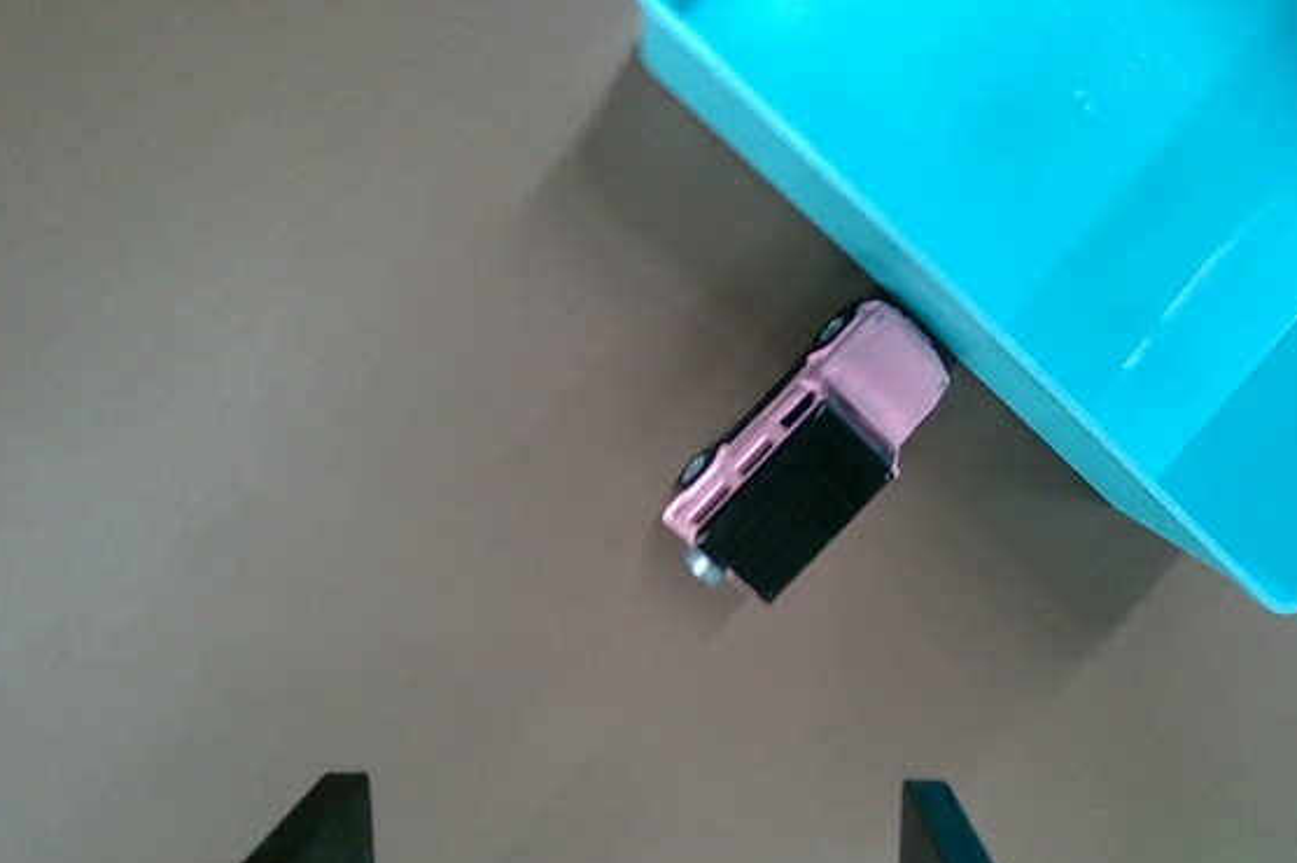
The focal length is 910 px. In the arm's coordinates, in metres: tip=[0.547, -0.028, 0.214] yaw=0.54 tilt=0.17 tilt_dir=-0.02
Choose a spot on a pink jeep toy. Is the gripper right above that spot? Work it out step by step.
Pink jeep toy: at (756, 504)
Going straight down, the gripper lands at: (594, 503)
Gap right in the image ≈ 0.060 m
Gap up in the image ≈ 0.008 m
Image right, in the arm's axes = (cos(yaw), sin(yaw)) = (cos(0.54), sin(0.54)) = (0.858, 0.514)
Image up, in the arm's axes = (-sin(yaw), cos(yaw)) = (-0.514, 0.858)
Move = gap right * image right + gap up * image up = 0.060 * (0.858, 0.514) + 0.008 * (-0.514, 0.858) = (0.047, 0.038) m
New position = tip + move = (0.547, -0.028) + (0.047, 0.038) = (0.594, 0.010) m
Length of the move = sqrt(0.047^2 + 0.038^2) = 0.060 m
Lined up (within 0.02 m)? 0.060 >= 0.02, so no
